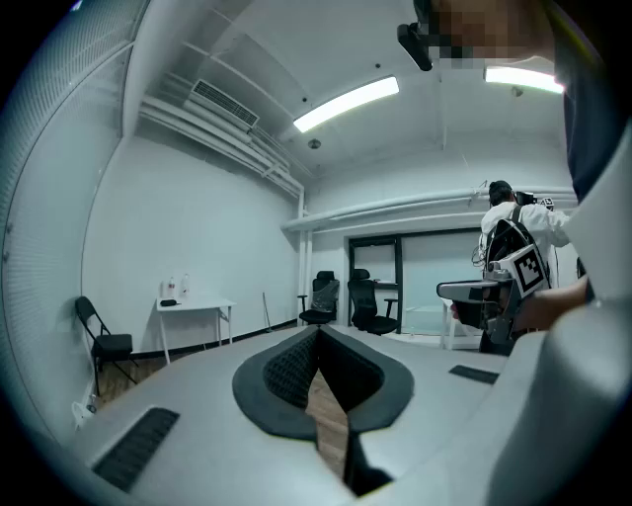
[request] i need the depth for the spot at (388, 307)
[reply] Looking through the camera, the spot at (388, 307) is about 2.02 m away.
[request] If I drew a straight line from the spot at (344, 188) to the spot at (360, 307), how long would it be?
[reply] A straight line from the spot at (344, 188) to the spot at (360, 307) would be 2.18 m long.
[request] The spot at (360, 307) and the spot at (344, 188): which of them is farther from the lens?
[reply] In this photo, of the spot at (360, 307) and the spot at (344, 188), the more distant one is the spot at (344, 188).
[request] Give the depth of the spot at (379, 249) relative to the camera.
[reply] Seen from the camera, the spot at (379, 249) lies at a depth of 2.69 m.
